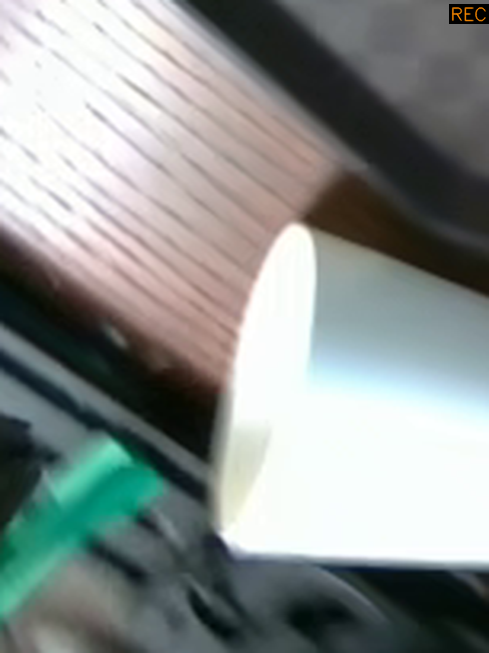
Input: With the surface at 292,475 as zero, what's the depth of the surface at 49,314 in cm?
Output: 7.4 cm.
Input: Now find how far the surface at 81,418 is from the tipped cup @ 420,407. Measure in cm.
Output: 10.9 cm.
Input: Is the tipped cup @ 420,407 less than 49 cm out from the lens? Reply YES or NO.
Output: YES.
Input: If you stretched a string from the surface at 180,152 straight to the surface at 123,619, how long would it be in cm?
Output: 15.9 cm.
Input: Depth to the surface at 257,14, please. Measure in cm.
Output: 23.6 cm.
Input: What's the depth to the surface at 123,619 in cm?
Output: 35.0 cm.
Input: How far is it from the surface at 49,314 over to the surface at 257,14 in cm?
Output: 10.9 cm.
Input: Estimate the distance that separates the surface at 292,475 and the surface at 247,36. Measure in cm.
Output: 9.9 cm.
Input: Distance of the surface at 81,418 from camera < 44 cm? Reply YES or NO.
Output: YES.
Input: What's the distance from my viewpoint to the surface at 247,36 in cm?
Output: 23.8 cm.
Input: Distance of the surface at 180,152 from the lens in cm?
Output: 26.5 cm.
